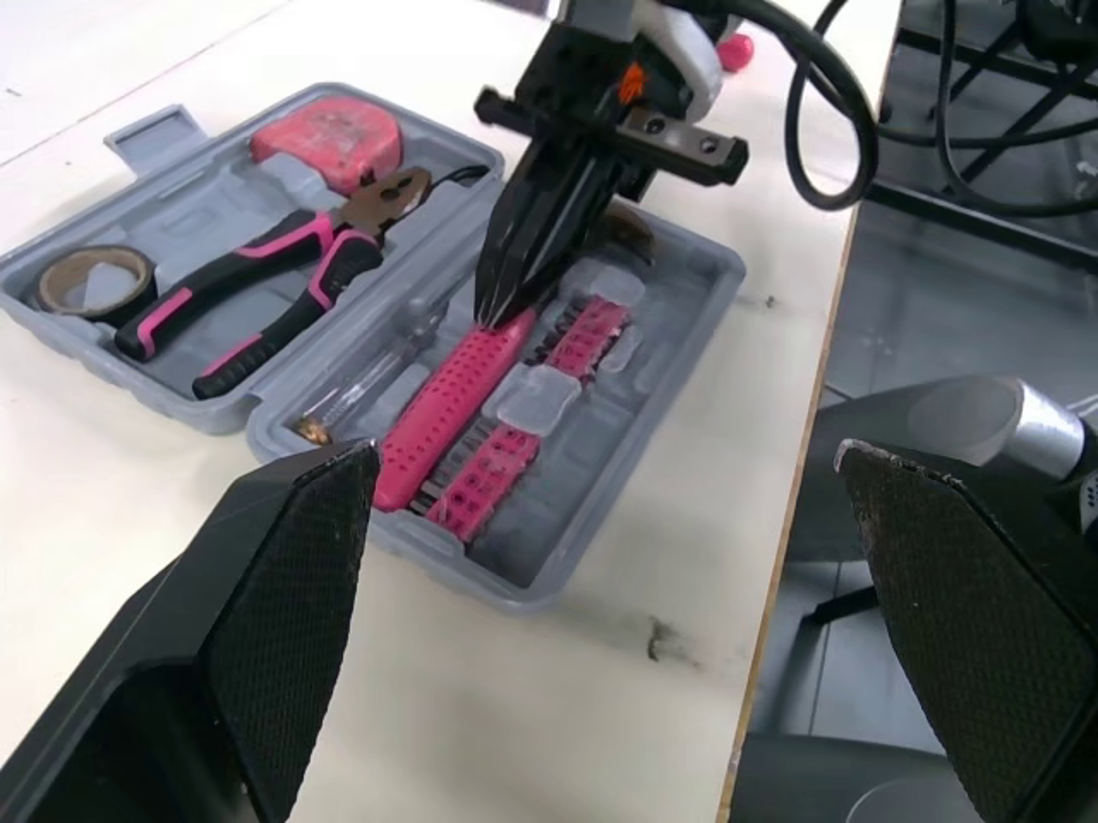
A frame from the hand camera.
Would a gripper entering from the right border of the photo reach the tape roll sooner than one entering from the left border? Answer: No
Would a gripper entering from the right border of the photo reach the tape roll sooner than one entering from the left border? Answer: No
